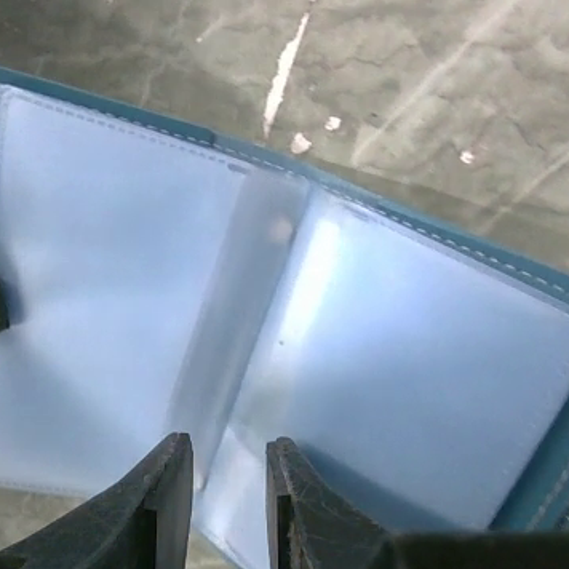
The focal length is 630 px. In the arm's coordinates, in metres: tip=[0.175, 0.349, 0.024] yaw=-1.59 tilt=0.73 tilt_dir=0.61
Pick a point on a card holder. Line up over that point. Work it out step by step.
Card holder: pixel (456, 378)
Spot straight below the gripper: (256, 431)
Offset right in the image ≈ 0.046 m
Offset up in the image ≈ 0.022 m
Image right, in the arm's axes = (cos(yaw), sin(yaw)) = (cos(-1.59), sin(-1.59)) = (-0.019, -1.000)
Image up, in the arm's axes = (-sin(yaw), cos(yaw)) = (1.000, -0.019)
Move = offset right * image right + offset up * image up = 0.046 * (-0.019, -1.000) + 0.022 * (1.000, -0.019) = (0.021, -0.046) m
Goal = tip + move = (0.175, 0.349) + (0.021, -0.046) = (0.196, 0.303) m
Distance to move = sqrt(0.021^2 + (-0.046)^2) = 0.051 m
Lined up before moving (within 0.02 m)? 0.051 >= 0.02, so no
